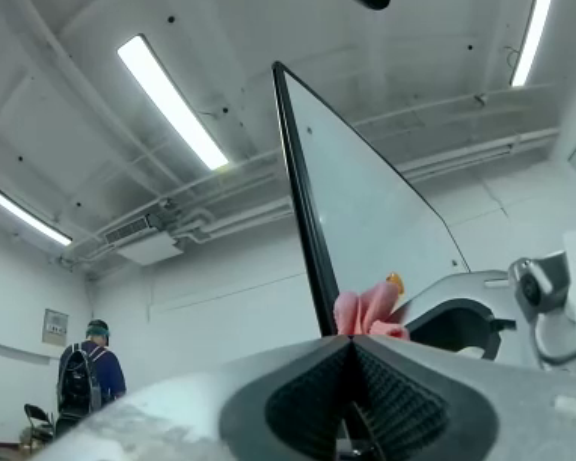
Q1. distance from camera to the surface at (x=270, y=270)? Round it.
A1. Around 9 feet.

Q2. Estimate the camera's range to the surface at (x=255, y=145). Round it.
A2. Approximately 9 feet.

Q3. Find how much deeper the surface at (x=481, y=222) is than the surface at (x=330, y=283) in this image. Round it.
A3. Close to 6 feet.

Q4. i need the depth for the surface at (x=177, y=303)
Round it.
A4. 10 feet from the camera.

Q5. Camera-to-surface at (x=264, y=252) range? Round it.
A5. About 9 feet from the camera.

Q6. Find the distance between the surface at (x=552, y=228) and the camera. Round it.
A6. I'd say 5 feet.

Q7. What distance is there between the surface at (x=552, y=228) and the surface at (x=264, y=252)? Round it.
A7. 12 feet or so.

